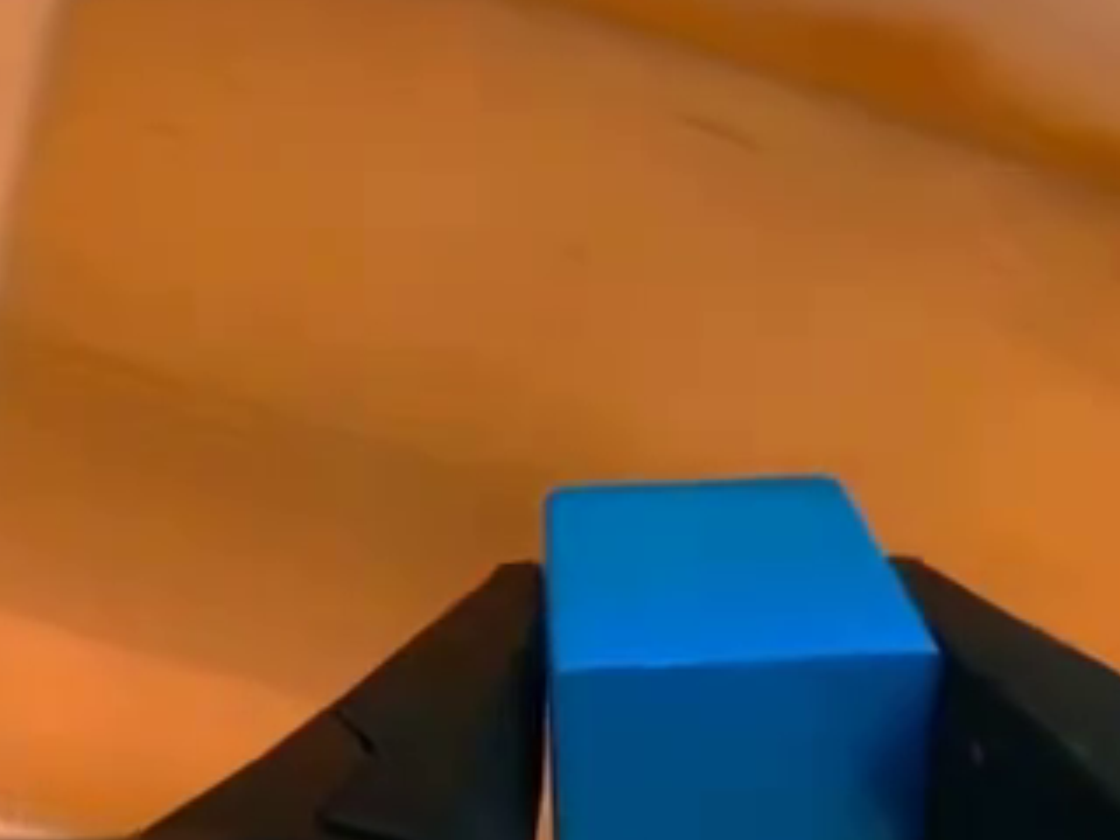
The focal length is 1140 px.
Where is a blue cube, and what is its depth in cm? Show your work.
Position in the image: (729, 698)
Opposite edges: (546, 722), (931, 708)
Apparent size = sqrt((931 - 546)**2 + (722 - 708)**2) = 385 px
Actual size ~ 2.9 cm
Depth = focal length * actual size / apparent size = 1140 * 2.9 / 385 = 8.6 cm
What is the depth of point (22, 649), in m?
0.135
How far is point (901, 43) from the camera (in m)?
0.118
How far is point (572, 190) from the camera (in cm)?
13.3
